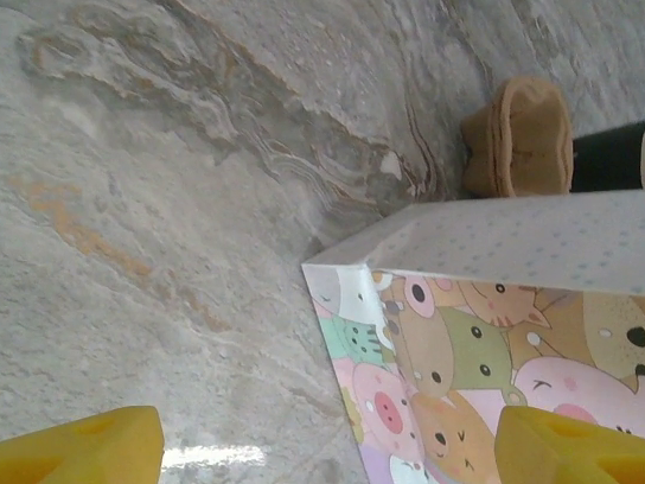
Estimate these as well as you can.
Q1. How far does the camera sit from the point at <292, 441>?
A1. 28.1 cm.

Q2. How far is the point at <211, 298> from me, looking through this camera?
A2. 24.9 cm.

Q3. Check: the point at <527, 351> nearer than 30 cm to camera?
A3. Yes.

